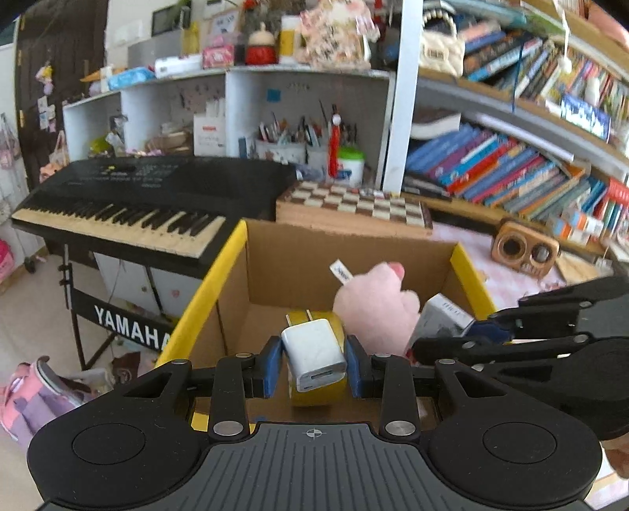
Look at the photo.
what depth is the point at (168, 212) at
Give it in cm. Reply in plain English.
The point at (168, 212) appears at a camera distance of 51.7 centimeters.

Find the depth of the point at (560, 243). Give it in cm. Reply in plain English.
The distance from the camera to the point at (560, 243) is 55.4 centimeters.

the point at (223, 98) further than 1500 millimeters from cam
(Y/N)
N

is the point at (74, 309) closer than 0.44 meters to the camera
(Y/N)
N

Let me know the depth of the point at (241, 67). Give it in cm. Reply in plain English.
The camera sees the point at (241, 67) at a depth of 55.1 centimeters.

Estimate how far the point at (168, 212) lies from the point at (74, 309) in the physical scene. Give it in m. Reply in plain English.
distance from the point at (74, 309) to the point at (168, 212) is roughly 0.763 meters

